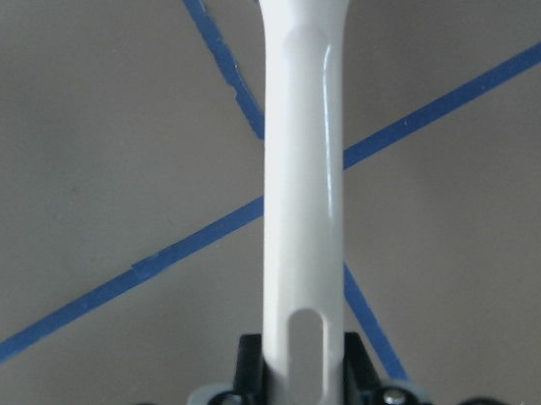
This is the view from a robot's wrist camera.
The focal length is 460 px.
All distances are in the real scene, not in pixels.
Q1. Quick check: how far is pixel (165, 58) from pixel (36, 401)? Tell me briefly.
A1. Just about 21 cm.

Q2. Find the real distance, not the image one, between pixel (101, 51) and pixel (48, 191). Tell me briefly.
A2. My estimate is 8 cm.

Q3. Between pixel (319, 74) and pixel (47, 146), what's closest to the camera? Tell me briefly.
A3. Pixel (319, 74) is closer.

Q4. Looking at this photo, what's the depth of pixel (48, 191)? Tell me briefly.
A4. Depth: 25 cm.

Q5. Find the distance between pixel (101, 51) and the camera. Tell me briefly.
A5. Estimated at 24 cm.

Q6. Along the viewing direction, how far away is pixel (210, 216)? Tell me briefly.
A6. Close to 26 cm.

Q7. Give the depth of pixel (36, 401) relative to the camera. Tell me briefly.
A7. It's about 27 cm away.

